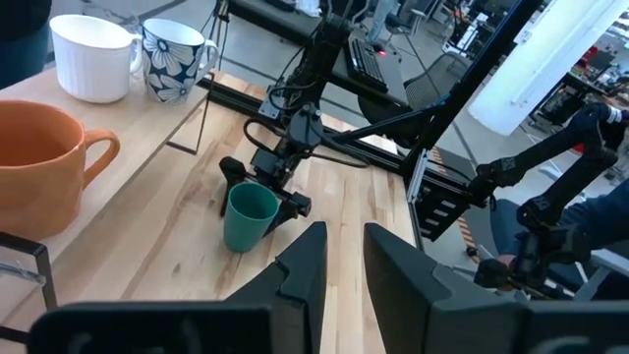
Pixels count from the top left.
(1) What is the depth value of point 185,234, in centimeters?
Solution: The camera is separated from point 185,234 by 52 cm.
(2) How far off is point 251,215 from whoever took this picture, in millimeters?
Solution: From the lens, point 251,215 is about 536 mm away.
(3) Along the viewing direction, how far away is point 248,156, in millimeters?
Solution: From the viewpoint of this photo, point 248,156 is 718 mm away.
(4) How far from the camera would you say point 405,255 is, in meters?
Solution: The range from the camera to point 405,255 is 0.08 m.
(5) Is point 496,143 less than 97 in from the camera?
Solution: No.
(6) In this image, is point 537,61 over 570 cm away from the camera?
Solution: No.
